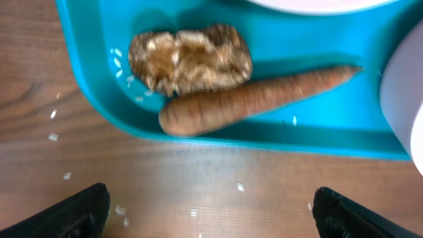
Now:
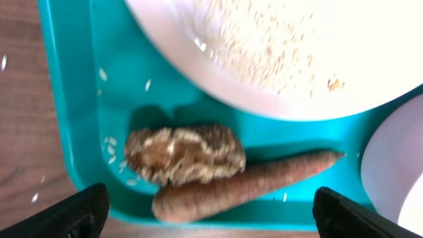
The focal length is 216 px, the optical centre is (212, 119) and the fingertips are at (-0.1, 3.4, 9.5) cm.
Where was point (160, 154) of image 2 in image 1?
[164, 60]
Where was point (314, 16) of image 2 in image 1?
out of view
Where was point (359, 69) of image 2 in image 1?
out of view
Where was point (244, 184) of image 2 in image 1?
[249, 93]
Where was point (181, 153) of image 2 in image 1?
[185, 58]
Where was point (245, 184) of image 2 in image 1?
[251, 94]
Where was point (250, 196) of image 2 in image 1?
[256, 107]
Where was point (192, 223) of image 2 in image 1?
[197, 135]
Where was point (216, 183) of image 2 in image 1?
[221, 92]
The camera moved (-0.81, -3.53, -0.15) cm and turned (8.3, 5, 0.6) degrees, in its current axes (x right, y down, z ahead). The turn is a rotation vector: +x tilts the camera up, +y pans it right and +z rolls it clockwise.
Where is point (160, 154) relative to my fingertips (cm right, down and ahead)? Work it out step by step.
In image 1: (164, 60)
Lens distortion: small
Corrected for the turn = (164, 60) rotated by (-8.3, -5, -0.6) degrees = (145, 92)
Disparity in y = 92 - 154 = -62 px
Pixels from centre = 92 - 119 = -27 px
Depth = (focal length * move down - pixels from centre * move ahead) / disparity = (216 * (-3.53) - (-27) * (-0.15)) / (-62) = (-762.48 - 4.05) / (-62) = -766.53 / (-62) = 12.4 cm
Right of the camera = (x - centre x) * depth / focal length = (160 - 212) * 12.4 / 216 = -3.0 cm
Down from the camera = (y - centre y) * depth / focal length = (154 - 119) * 12.4 / 216 = 2.0 cm
From the fingertips = (right, down, depth) - fingertips = (-3.0, 2.0, 12.4) - (-0.1, 3.4, 9.5) = (-2.9, -1.4, 2.9) cm
Between the fingers? no
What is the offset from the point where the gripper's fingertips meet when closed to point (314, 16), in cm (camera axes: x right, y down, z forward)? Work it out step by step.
In image 1: out of view, so can't triangulate
Depth: about 10.7 cm
Right of the camera: about 5.2 cm
Down from the camera: about -5.2 cm
From the fingertips = (right, down, depth) - fingertips = (5.2, -5.2, 10.7) - (-0.1, 3.4, 9.5) = (5.3, -8.6, 1.2) cm
Between the fingers? no
